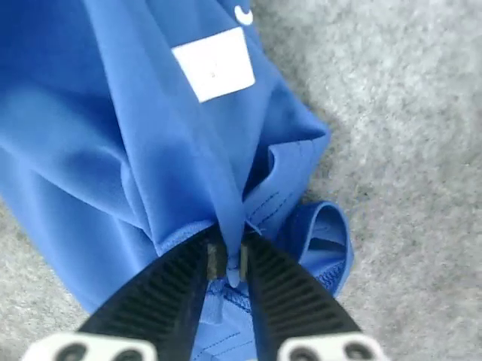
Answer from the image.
**Question:** For this image, determine the depth of the white label at <214, 63>.
**Answer:** 5 in

**Question:** What would you say the width of the white label at <214, 63> is?
**Answer:** 1 in

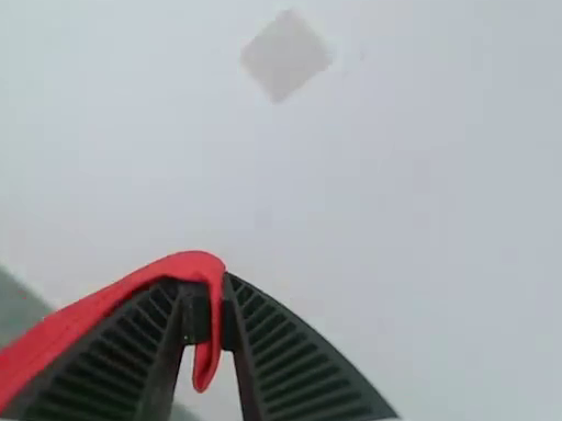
**Question:** For this image, determine the depth of the small square plate at <287, 54>.
**Answer:** 17 in

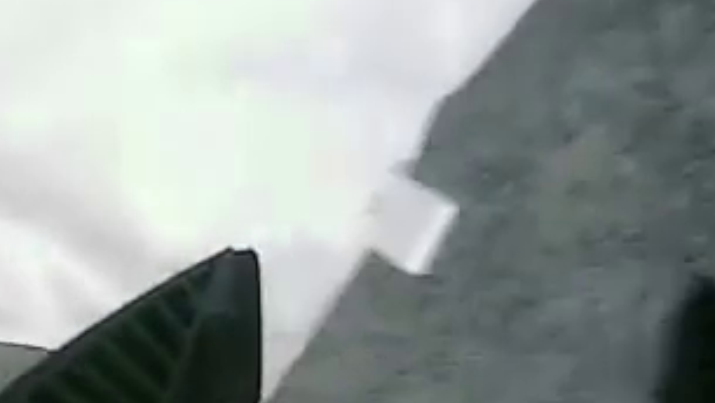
**Question:** For this image, determine the depth of the small tag at <409, 223>.
**Answer:** 8 in

